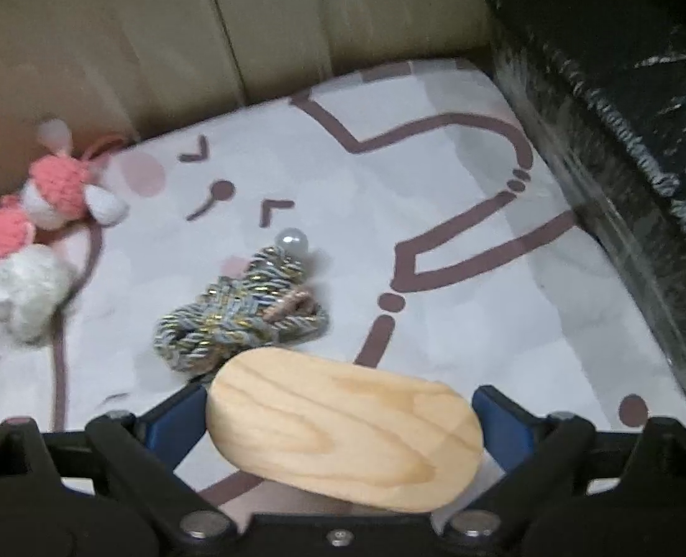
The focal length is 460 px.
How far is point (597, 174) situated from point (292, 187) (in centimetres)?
18.8

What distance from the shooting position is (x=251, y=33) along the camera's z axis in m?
0.286

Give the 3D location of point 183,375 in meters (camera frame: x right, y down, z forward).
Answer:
(-0.088, 0.054, 0.241)

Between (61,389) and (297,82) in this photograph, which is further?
(297,82)

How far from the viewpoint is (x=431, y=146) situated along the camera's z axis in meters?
0.298

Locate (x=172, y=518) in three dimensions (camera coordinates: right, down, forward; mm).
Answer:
(-24, 34, 55)

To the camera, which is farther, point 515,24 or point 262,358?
point 515,24

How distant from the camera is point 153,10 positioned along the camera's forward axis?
245 mm

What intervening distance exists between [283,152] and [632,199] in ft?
0.729

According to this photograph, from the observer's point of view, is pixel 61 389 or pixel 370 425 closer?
pixel 370 425

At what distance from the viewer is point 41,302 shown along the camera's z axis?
0.244 m

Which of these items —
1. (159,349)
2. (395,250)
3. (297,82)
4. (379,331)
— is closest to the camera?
(159,349)

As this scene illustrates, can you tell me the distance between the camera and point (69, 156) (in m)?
0.299

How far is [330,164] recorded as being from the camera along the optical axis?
0.981ft

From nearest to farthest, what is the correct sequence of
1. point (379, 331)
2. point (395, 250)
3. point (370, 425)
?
point (370, 425)
point (379, 331)
point (395, 250)

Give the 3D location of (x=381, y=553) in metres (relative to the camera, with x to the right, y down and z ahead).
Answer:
(0.005, 0.035, 0.051)

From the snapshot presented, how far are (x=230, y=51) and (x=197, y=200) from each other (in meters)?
0.110

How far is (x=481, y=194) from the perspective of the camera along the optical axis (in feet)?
0.911

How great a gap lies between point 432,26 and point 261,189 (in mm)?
184

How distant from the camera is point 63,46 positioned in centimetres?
24.0

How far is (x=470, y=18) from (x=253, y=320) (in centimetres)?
28.4

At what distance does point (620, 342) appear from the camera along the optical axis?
0.224 meters

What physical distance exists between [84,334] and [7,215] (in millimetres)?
115
